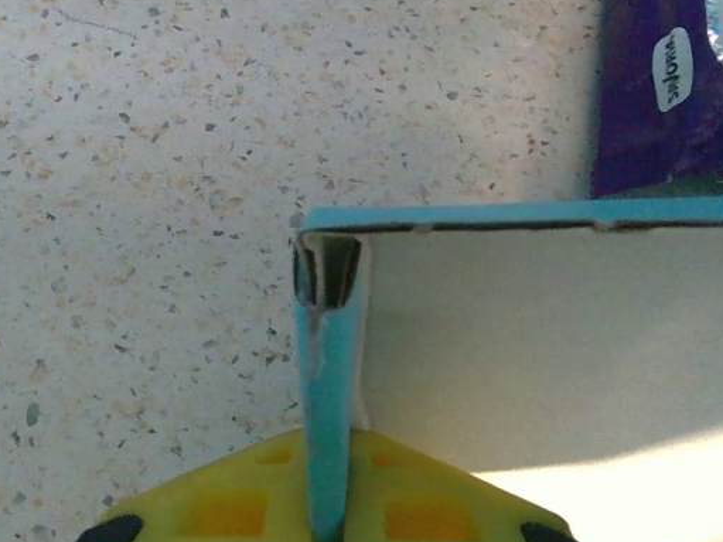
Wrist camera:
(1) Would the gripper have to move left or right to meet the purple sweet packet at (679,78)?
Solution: Right
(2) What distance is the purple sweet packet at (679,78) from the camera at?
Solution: 13.9 centimetres
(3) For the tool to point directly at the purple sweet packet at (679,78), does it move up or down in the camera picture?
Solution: Up
